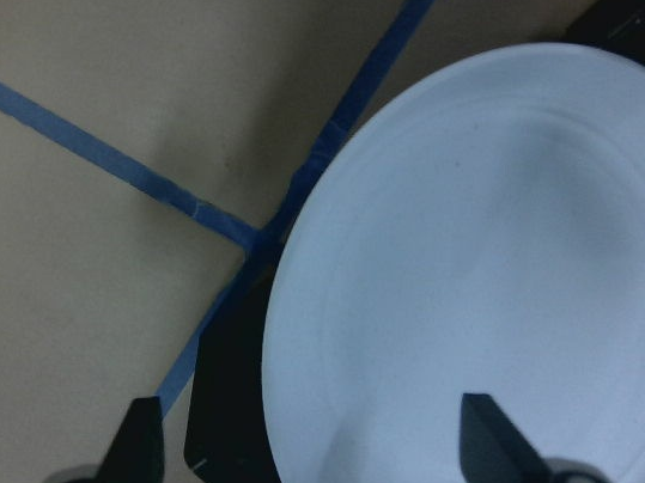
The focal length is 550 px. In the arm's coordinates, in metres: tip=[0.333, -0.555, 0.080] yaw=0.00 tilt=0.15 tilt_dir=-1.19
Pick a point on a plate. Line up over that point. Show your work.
Plate: at (478, 283)
Where the gripper would land: (299, 370)
Error right in the image ≈ 0.072 m
Error up in the image ≈ 0.016 m
Image right, in the arm's axes = (cos(yaw), sin(yaw)) = (cos(0.00), sin(0.00)) = (1.000, 0.000)
Image up, in the arm's axes = (-sin(yaw), cos(yaw)) = (0.000, 1.000)
Move = error right × image right + error up × image up = 0.072 × (1.000, 0.000) + 0.016 × (0.000, 1.000) = (0.072, 0.016) m
Goal = tip + move = (0.333, -0.555) + (0.072, 0.016) = (0.405, -0.539) m
Distance to move = √(0.072² + 0.016²) = 0.074 m
Lined up before moving (within 0.02 m)? 0.074 ≥ 0.02, so no
